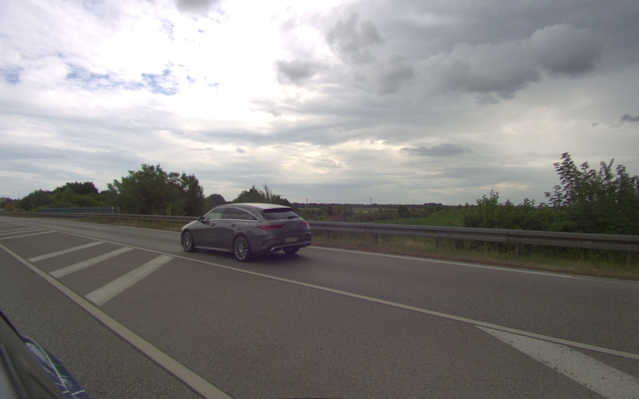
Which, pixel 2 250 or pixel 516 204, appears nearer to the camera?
pixel 516 204

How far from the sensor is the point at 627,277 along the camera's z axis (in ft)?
19.6

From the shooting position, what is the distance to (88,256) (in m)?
9.67

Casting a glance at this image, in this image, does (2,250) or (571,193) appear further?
(2,250)

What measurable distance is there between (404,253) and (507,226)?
3.15 meters

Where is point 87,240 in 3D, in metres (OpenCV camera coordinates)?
(-9.94, 1.78, 14.50)

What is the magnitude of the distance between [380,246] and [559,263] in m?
4.39

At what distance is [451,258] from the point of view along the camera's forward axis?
26.6ft

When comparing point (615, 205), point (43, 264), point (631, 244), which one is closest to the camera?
point (631, 244)

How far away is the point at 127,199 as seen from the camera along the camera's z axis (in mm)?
28077

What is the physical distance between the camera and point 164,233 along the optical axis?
1720 centimetres

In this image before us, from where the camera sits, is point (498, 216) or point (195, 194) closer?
point (498, 216)

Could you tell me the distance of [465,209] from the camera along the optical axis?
9970 mm

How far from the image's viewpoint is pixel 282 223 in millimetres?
7326

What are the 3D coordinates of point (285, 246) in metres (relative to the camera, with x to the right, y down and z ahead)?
(-0.62, 1.01, 7.11)

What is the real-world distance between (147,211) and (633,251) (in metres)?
28.8

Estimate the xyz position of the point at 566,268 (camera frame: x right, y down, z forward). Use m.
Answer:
(5.04, 1.36, 6.65)

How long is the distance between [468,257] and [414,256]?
131 centimetres

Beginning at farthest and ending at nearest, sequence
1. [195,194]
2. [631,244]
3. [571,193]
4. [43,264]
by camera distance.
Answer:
[195,194]
[571,193]
[43,264]
[631,244]

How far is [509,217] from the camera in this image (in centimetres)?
936

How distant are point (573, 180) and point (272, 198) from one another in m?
14.5

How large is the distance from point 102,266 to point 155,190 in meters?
22.9

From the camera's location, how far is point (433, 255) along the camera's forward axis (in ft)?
27.7
